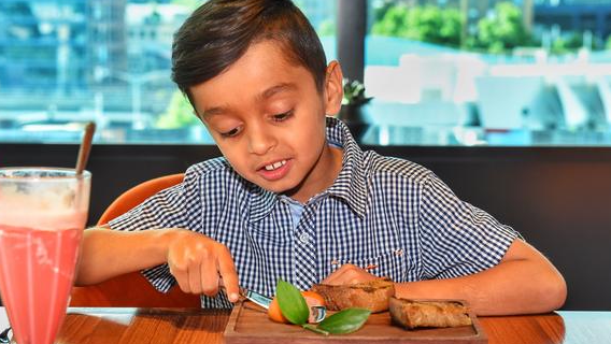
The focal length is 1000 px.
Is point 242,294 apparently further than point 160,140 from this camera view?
No

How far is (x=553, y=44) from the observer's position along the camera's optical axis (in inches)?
153

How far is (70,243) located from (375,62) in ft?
9.63

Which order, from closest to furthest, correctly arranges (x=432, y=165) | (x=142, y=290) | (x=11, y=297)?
(x=11, y=297) < (x=142, y=290) < (x=432, y=165)

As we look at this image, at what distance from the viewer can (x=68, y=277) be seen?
104 centimetres

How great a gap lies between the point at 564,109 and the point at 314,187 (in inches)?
88.8

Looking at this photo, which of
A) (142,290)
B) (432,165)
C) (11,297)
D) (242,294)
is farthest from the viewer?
(432,165)

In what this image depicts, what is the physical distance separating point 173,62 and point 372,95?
2.23 metres

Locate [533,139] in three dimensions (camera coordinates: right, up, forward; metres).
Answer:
(0.84, 0.12, 3.71)

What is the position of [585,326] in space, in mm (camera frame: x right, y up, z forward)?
(383, -211, 1370)

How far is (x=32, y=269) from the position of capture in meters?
1.00

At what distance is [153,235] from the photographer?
1.58 metres

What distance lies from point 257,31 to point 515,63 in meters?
2.43

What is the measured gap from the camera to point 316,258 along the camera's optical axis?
5.88 feet

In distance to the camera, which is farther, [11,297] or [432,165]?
[432,165]

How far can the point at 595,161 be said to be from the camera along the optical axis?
358cm

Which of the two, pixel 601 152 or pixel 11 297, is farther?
pixel 601 152

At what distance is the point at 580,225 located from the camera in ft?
11.8

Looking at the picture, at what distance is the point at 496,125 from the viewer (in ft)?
12.7

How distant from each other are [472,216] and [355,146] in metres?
0.27

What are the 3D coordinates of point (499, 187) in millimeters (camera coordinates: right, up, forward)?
(697, -56, 3597)

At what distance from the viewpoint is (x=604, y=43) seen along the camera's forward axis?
3873mm

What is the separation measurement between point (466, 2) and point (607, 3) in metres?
0.54
